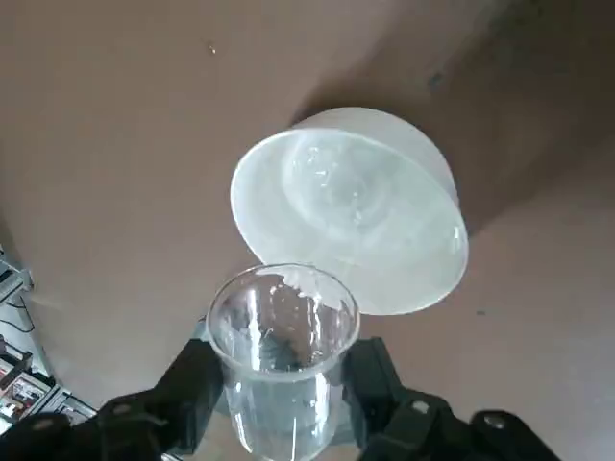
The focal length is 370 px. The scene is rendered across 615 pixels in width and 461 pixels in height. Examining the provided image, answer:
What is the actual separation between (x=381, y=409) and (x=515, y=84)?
13.4 cm

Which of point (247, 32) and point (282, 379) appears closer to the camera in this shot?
point (282, 379)

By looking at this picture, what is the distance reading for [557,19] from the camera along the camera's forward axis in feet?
0.428

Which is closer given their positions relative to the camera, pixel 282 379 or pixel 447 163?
pixel 282 379

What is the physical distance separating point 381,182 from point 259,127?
77mm

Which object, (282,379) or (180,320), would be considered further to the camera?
(180,320)

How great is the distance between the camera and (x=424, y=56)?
155 mm

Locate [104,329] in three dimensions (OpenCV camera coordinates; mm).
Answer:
(-350, 162, 625)

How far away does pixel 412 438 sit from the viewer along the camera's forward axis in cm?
8.5

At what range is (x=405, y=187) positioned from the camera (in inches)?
7.44

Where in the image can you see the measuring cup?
(281, 335)

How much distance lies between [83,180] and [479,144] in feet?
1.055

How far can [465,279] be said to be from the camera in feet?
0.762

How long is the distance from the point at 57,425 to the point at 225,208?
0.663 feet

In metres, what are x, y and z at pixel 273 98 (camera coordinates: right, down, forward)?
(-0.020, -0.072, 0.197)

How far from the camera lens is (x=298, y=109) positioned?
196mm

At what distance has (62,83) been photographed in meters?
0.252

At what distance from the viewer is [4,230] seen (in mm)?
485
